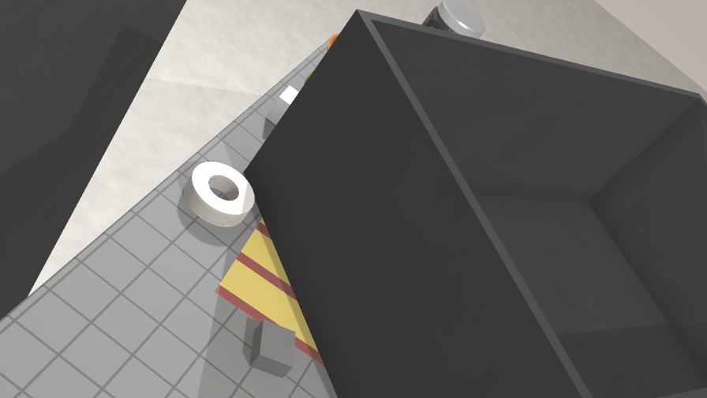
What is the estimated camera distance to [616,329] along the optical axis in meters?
1.05

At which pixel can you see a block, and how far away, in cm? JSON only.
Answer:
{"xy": [272, 349], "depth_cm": 70.9}

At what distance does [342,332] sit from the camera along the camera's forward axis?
29.03 inches

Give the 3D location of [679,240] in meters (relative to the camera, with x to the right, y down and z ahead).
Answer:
(0.434, 0.055, 1.130)

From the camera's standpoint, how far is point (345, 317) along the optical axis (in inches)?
28.94

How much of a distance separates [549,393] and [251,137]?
46.4 centimetres

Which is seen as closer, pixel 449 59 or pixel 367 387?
pixel 367 387

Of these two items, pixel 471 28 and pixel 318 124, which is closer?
pixel 318 124

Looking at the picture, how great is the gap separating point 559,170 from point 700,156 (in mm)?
183

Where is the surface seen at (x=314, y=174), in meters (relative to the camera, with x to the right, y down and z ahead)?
(-0.036, -0.022, 0.777)

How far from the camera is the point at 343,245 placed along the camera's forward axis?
741 mm

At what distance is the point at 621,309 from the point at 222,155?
561 mm

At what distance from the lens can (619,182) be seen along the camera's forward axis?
1.20 m

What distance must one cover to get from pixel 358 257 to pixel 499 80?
0.29m

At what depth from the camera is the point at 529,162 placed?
1.07 m

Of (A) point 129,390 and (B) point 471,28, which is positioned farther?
(B) point 471,28

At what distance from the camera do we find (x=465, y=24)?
3.502 ft

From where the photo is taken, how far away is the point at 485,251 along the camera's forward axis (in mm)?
618
